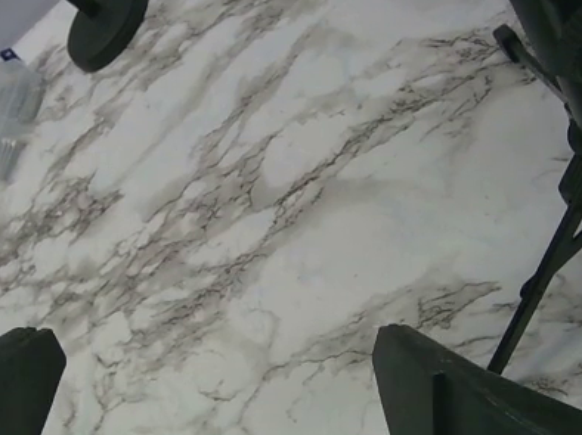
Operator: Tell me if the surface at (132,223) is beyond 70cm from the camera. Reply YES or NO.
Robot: NO.
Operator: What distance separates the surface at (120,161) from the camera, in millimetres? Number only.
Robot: 491
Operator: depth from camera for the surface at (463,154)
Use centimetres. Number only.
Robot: 31.0
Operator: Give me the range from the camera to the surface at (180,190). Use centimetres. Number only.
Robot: 42.9
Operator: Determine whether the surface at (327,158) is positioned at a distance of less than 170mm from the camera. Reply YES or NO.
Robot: NO.
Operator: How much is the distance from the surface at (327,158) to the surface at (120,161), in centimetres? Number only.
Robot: 21.2
